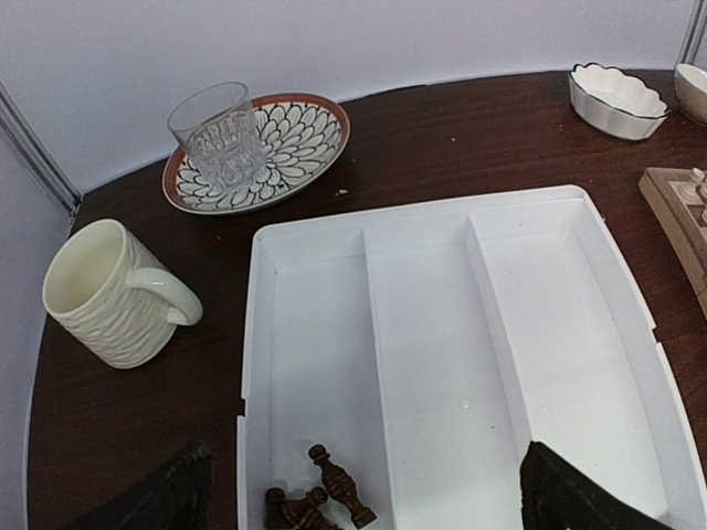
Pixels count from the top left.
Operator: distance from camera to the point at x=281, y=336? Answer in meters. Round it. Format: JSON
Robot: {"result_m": 0.27}
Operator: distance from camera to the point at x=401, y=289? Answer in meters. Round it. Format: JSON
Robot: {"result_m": 0.28}
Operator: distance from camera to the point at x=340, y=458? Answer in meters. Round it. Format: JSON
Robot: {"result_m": 0.21}
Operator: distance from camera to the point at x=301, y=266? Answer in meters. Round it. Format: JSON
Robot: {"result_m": 0.30}
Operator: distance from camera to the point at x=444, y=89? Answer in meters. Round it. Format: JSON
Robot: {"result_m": 0.45}
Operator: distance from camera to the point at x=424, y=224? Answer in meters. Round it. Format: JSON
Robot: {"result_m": 0.28}
